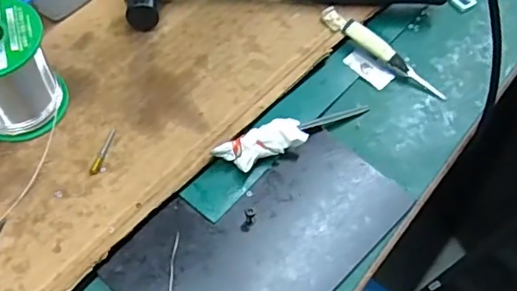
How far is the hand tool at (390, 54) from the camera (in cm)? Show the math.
Opposite edges: (321, 16), (445, 96)
Physical span across the line of sight ≈ 11.8 cm
Span in the image = √((445 - 321)² + (96 - 16)²) = 148 px
Focal length ≈ 520 px
Depth = focal length × physical span / span in the image = 520 × 11.8 / 148 = 41.5 cm
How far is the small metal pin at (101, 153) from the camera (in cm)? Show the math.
Opposite edges: (114, 129), (91, 176)
Physical span across the line of sight ≈ 3.7 cm
Span in the image = √((114 - 91)² + (176 - 129)²) = 52 px
Depth = focal length × physical span / span in the image = 520 × 3.7 / 52 = 37.0 cm
